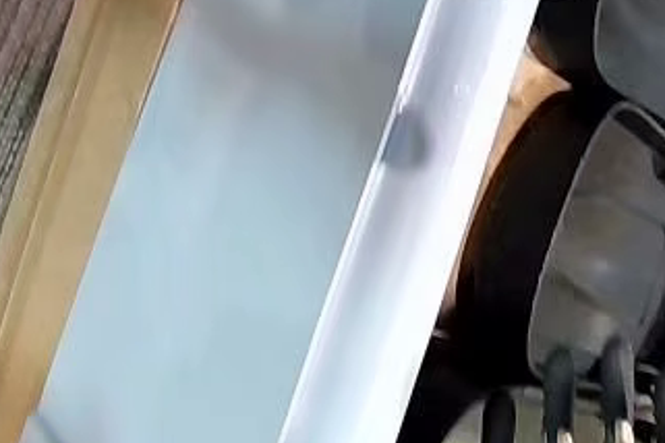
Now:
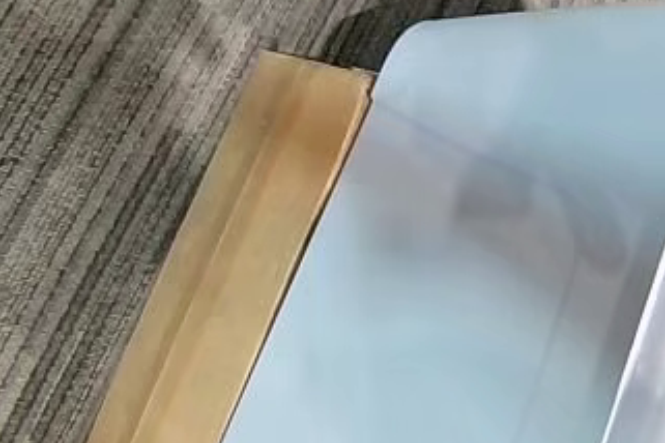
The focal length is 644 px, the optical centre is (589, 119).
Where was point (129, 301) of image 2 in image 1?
[0, 168]
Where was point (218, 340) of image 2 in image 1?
[76, 193]
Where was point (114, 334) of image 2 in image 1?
out of view
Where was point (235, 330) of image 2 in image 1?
[90, 180]
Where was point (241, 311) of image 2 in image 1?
[95, 161]
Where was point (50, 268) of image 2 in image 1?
out of view
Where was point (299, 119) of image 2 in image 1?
out of view
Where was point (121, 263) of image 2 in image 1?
out of view
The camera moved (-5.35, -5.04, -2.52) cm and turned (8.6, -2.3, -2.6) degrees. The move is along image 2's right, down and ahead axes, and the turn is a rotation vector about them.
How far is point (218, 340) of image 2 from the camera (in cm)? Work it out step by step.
Match in image 1: (76, 193)
Lens distortion: small
Corrected for the turn = (76, 193) rotated by (-8.6, 2.3, 2.6) degrees = (100, 266)
Shift in x = 100 - 218 = -118 px
Pixels from centre = 100 - 589 = -489 px
Depth = (focal length * move right - pixels from centre * move ahead) / shift = (644 * (-5.35) - (-489) * (-2.52)) / (-118) = (-3445.4 - 1232.28) / (-118) = -4677.68 / (-118) = 39.6 cm
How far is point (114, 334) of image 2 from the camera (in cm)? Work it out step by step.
Match in image 1: out of view, so can't triangulate
Depth: about 47.3 cm
